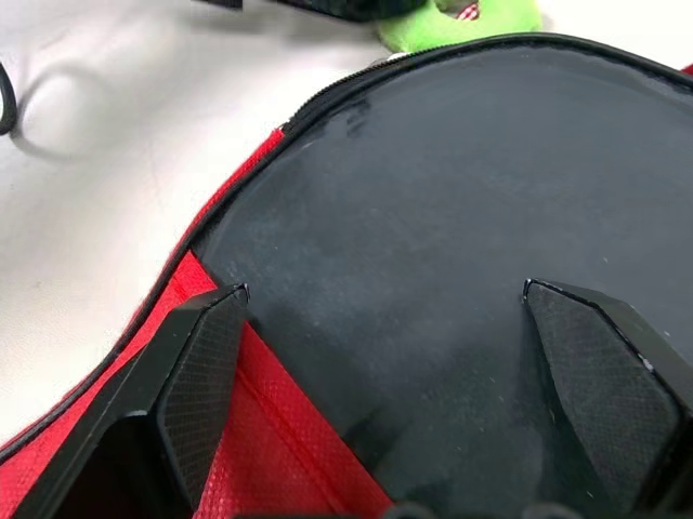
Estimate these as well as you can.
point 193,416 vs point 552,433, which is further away Seen from the camera, of point 193,416 and point 552,433 the further one is point 552,433.
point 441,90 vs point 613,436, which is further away Seen from the camera, of point 441,90 and point 613,436 the further one is point 441,90.
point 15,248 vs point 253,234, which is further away Seen from the camera, of point 15,248 and point 253,234 the further one is point 15,248.
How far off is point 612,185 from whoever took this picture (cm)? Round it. From the lens, point 612,185 is about 12 cm away.
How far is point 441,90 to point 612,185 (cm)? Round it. The 3D distance between point 441,90 and point 612,185 comes to 6 cm.
